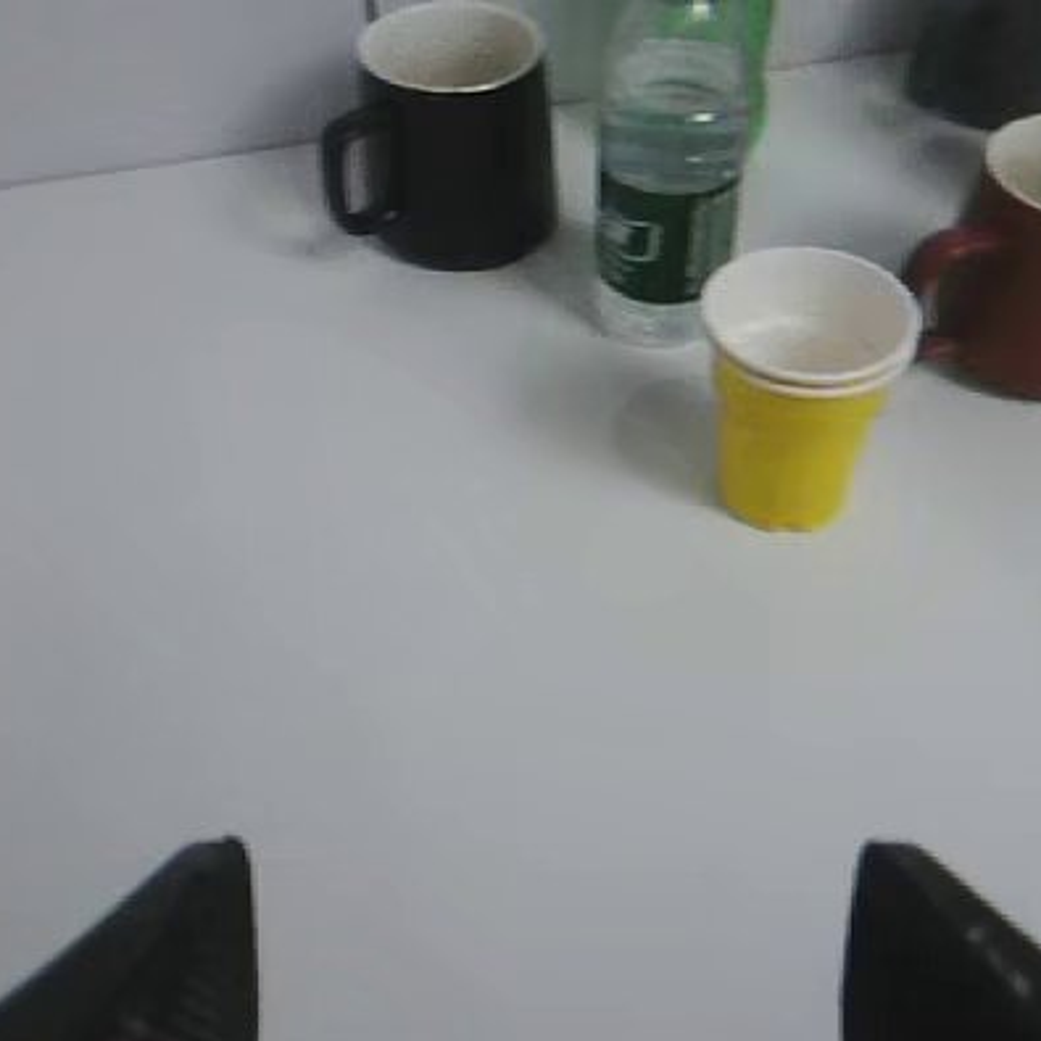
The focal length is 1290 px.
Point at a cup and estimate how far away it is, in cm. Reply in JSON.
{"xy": [449, 125], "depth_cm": 54.5}
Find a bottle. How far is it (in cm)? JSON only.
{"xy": [678, 77], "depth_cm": 47.8}
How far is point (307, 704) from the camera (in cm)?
42.8
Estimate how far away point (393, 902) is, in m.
0.379
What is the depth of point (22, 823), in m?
0.398
